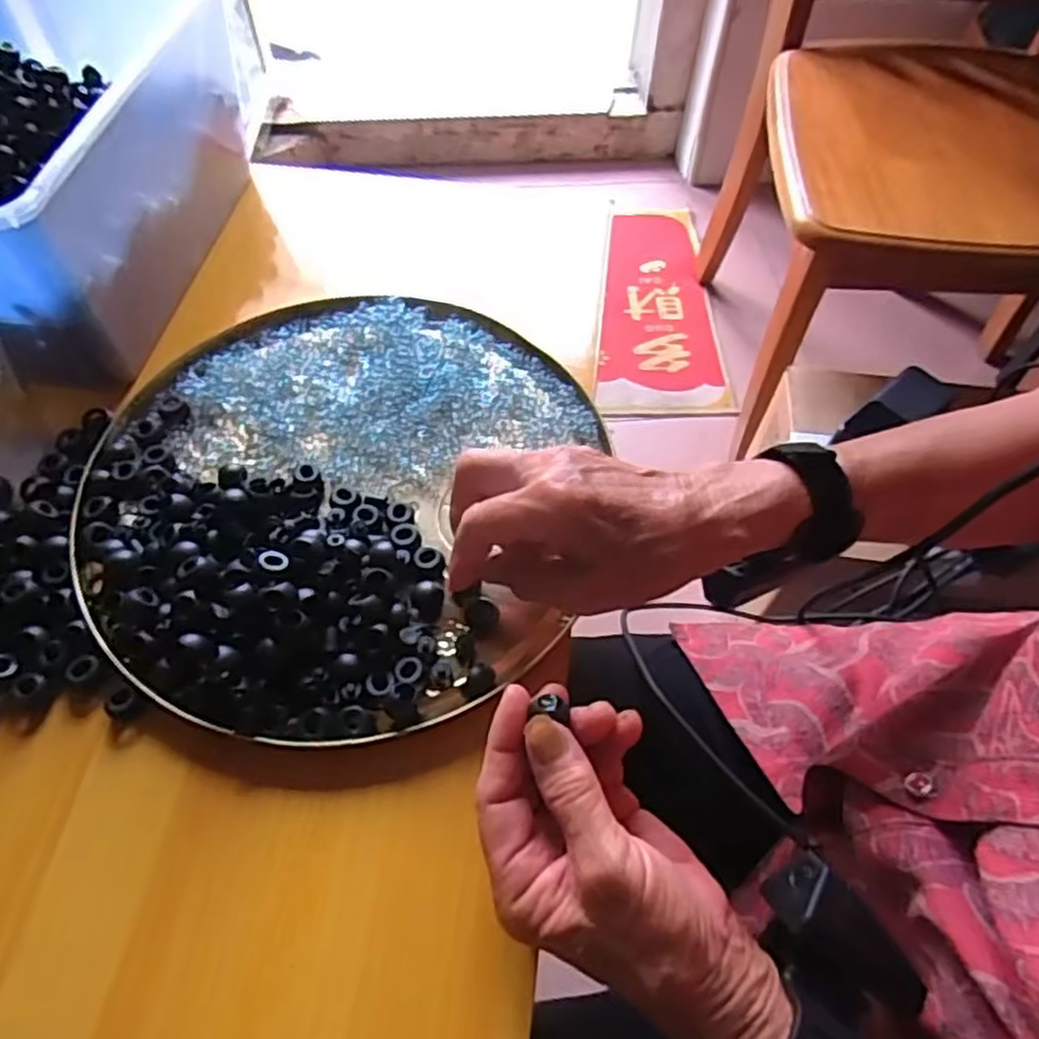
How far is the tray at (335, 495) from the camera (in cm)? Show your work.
Opposite edges: (93, 451), (610, 451)
Real size ≈ 29.1 cm
Size in pixels = 610 - 93 = 517 px
Focal length ≈ 740 px
Distance = focal length × real size / size in pixels = 740 × 29.1 / 517 = 41.7 cm
